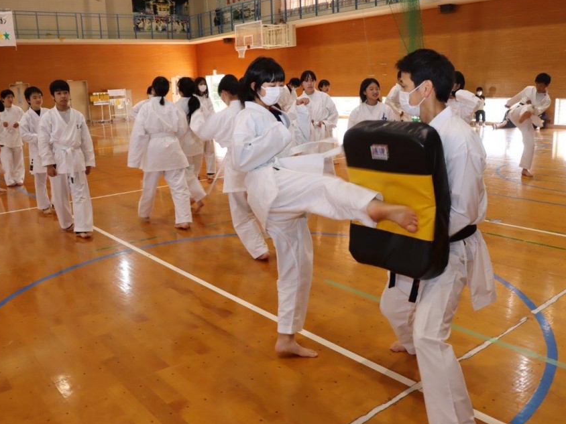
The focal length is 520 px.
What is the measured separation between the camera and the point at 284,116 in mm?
3364

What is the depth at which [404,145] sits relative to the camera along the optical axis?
2110 mm

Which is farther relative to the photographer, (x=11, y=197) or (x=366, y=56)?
(x=366, y=56)

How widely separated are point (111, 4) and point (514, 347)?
85.7 ft

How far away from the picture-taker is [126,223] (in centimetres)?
680

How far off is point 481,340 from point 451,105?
4335 mm

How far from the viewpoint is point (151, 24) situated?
84.8 feet

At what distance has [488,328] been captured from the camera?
3.64 metres

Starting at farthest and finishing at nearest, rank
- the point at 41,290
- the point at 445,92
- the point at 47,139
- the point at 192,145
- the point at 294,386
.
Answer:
the point at 192,145
the point at 47,139
the point at 41,290
the point at 294,386
the point at 445,92

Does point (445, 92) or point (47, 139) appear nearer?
point (445, 92)

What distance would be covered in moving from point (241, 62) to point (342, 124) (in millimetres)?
8046

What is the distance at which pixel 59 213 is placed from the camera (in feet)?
21.5

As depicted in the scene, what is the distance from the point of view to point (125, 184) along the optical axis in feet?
31.1

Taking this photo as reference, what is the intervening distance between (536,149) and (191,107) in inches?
320

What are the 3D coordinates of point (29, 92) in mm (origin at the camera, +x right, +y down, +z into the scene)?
(-3487, -1653, 7148)

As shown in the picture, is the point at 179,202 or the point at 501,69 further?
the point at 501,69

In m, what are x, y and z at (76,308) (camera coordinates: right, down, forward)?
(-1.69, 0.79, 4.25)

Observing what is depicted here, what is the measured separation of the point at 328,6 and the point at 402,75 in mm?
19214

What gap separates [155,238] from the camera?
20.1 ft

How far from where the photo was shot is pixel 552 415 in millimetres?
2672

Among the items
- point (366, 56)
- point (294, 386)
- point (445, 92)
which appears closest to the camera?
point (445, 92)

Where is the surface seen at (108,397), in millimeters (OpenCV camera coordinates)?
(-1001, 1065, 2983)

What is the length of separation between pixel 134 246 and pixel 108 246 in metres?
0.31
